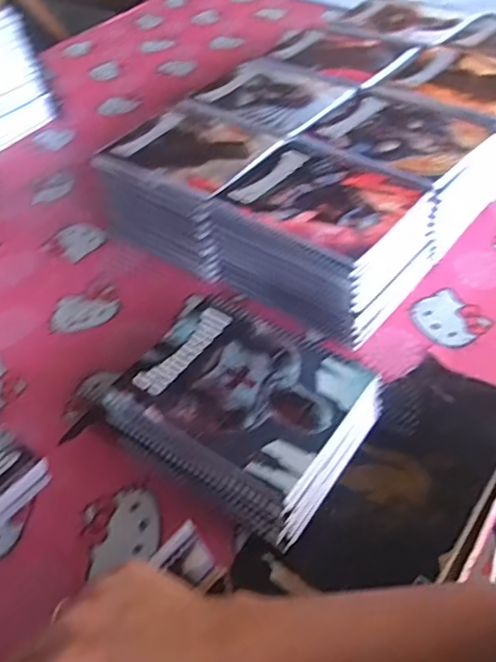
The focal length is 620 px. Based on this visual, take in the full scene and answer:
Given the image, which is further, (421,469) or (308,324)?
(308,324)

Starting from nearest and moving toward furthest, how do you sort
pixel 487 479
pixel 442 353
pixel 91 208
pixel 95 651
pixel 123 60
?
pixel 95 651, pixel 487 479, pixel 442 353, pixel 91 208, pixel 123 60

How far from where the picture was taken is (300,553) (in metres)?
0.54

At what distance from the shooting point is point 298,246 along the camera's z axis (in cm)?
64.2

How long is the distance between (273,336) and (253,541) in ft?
0.61

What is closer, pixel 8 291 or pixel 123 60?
pixel 8 291

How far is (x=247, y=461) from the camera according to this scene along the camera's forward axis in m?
0.51

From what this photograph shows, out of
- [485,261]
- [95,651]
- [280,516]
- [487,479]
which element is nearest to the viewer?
[95,651]

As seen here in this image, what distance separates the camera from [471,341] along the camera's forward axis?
0.67 meters

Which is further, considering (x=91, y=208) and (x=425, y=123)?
(x=91, y=208)

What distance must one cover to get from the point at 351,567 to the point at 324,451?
0.334 ft

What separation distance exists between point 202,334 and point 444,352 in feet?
0.86

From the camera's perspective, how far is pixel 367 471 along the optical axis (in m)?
0.57

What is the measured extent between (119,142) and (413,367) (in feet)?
1.60

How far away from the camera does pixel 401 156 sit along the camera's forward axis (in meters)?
0.73

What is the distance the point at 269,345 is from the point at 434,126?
38.7 centimetres

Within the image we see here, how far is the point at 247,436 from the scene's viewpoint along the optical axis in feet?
1.73

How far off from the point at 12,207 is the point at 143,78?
1.443 ft

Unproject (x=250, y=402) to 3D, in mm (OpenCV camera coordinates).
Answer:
(3, 63, 552)

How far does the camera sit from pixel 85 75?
1249mm

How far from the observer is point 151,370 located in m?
0.59

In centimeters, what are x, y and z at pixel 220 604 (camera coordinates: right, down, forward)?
(-1.5, 14.9, 34.9)

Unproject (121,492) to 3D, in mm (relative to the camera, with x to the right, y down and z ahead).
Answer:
(-118, 151, 594)
